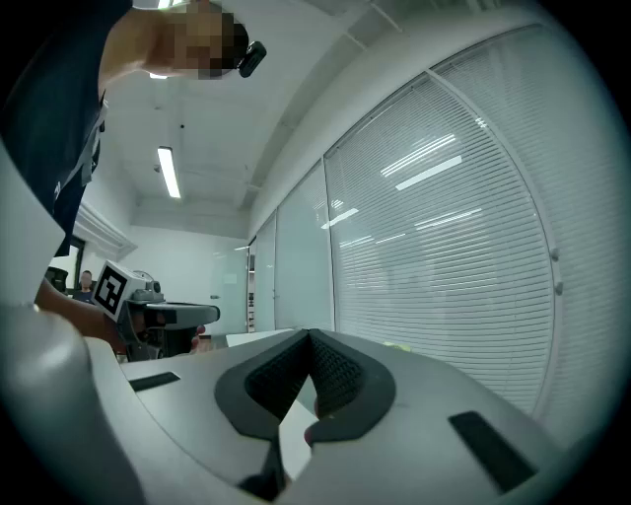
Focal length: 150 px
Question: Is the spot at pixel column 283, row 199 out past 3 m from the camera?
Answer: no

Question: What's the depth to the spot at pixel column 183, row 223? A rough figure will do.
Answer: Around 2.4 m.

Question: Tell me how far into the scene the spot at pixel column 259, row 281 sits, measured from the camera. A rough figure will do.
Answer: Looks like 2.1 m.

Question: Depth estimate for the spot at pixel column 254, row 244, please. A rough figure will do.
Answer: 2.9 m or so.

